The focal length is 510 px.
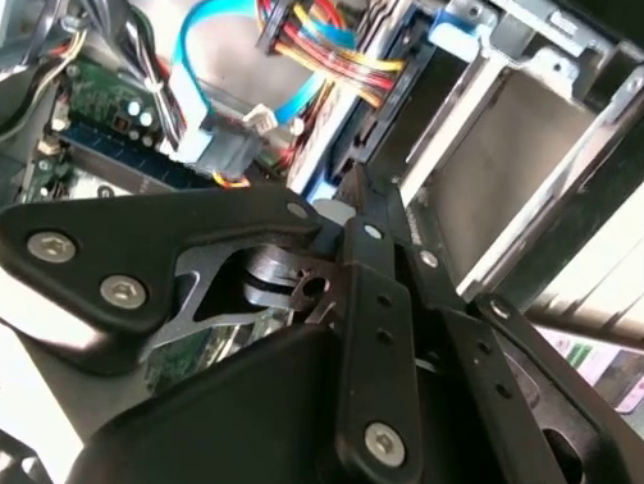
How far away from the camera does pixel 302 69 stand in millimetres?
328

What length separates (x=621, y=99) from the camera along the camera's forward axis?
0.544 feet

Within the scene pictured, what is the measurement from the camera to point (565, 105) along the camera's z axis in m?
0.226

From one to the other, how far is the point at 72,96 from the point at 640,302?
1.496 feet

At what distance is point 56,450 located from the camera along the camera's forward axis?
0.067 metres

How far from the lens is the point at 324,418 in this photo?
69 millimetres

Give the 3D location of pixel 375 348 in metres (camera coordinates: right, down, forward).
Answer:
(0.008, 0.017, 0.080)

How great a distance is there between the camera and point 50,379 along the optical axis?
68 mm

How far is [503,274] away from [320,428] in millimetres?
147

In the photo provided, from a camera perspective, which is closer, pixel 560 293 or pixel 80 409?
pixel 80 409

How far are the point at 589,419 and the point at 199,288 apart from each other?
0.078 m

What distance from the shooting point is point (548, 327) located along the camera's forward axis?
414 millimetres

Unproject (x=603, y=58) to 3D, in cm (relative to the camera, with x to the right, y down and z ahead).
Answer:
(9.1, -6.0, 16.0)

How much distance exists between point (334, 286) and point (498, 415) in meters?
0.038

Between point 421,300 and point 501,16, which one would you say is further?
point 501,16

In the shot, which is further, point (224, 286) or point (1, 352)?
point (224, 286)

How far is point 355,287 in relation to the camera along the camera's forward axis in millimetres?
93
